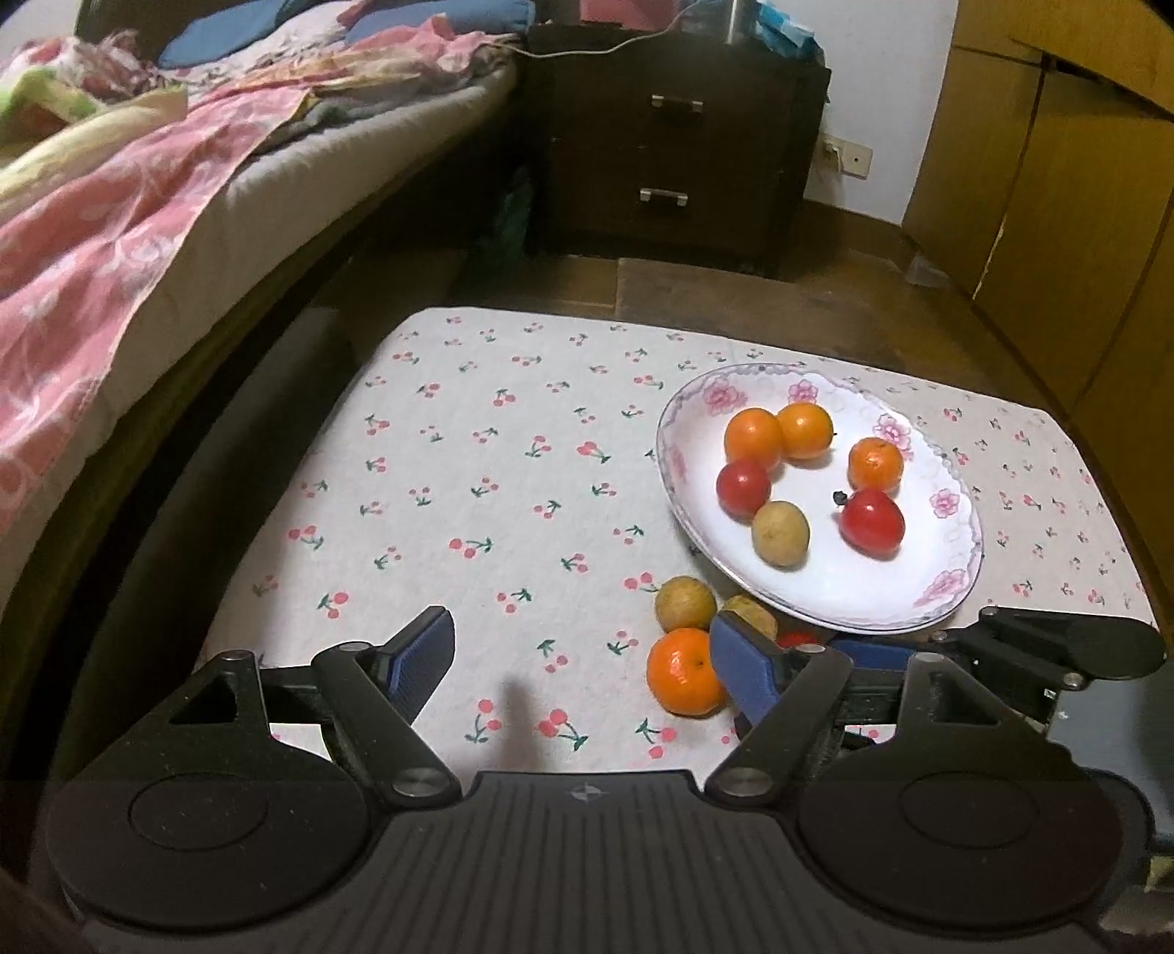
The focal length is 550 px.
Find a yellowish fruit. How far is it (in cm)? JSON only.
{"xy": [687, 604], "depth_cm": 21.3}
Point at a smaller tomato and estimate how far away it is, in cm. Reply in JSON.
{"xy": [743, 481], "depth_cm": 25.0}
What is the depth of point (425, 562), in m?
0.237
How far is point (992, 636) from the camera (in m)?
0.156
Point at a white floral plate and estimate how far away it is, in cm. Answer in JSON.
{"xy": [845, 591], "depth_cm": 24.0}
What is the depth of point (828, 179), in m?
1.180
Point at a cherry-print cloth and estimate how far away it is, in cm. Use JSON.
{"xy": [483, 472], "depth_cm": 27.9}
